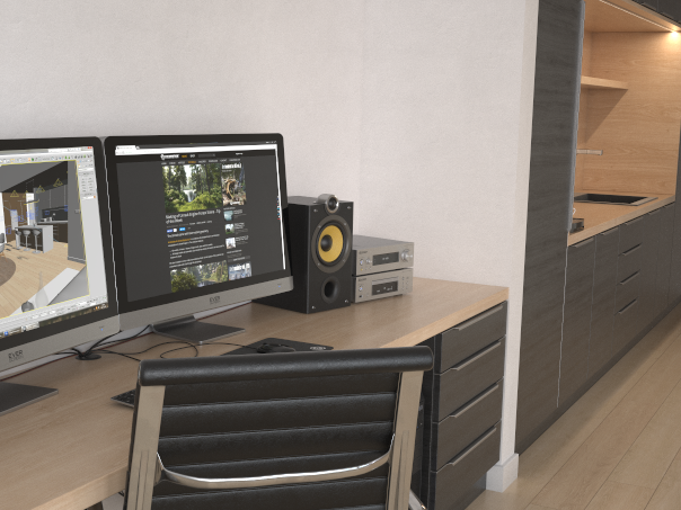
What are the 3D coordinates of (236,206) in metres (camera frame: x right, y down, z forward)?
(-0.29, -0.13, 2.73)

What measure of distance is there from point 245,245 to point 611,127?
174 inches

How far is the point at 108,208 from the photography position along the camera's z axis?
2330 millimetres

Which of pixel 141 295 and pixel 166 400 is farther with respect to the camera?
pixel 141 295

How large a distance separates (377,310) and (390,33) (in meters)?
1.12

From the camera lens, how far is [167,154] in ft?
8.19

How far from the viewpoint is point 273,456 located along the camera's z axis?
1.62 m

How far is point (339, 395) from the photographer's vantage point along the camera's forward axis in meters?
1.61

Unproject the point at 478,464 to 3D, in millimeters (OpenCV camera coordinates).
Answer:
(468, 711, 3401)

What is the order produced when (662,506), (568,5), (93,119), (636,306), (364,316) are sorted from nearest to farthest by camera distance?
(93,119), (364,316), (662,506), (568,5), (636,306)

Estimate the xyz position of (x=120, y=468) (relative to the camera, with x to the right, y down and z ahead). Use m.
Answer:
(-0.37, 0.36, 1.68)

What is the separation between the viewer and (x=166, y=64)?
2.65 metres

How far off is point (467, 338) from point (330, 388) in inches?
64.9

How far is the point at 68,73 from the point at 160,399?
1114mm

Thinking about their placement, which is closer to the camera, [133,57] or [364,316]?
[133,57]

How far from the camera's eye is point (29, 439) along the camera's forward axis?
181cm

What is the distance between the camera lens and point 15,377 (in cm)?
221

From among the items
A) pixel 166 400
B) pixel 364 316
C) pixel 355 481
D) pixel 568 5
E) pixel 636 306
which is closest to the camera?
pixel 166 400

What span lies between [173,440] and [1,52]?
1.05 meters

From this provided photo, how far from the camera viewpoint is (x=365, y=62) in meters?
3.67

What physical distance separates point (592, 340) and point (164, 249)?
111 inches

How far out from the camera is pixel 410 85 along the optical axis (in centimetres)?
360

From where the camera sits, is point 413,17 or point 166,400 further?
point 413,17
